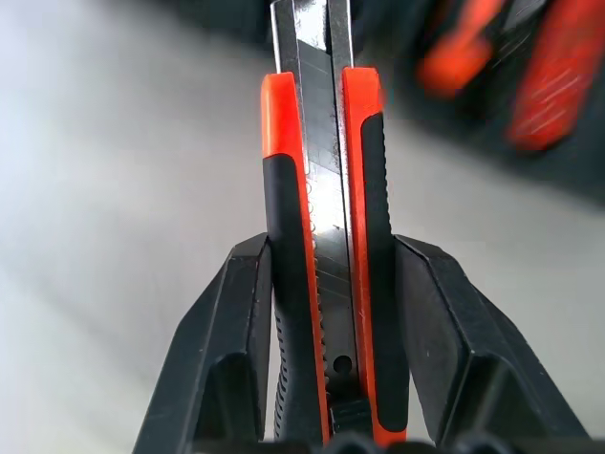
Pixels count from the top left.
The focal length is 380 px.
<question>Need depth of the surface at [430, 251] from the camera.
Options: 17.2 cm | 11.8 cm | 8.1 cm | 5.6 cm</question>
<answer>8.1 cm</answer>
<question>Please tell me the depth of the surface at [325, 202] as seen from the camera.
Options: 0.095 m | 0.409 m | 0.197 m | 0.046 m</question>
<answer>0.095 m</answer>
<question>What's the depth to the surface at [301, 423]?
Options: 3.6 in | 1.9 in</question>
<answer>3.6 in</answer>
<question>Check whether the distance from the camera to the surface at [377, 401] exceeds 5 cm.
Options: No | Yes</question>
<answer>Yes</answer>
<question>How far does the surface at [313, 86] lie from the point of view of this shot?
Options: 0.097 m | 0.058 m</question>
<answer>0.097 m</answer>
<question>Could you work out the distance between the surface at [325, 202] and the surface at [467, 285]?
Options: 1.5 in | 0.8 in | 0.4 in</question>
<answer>1.5 in</answer>
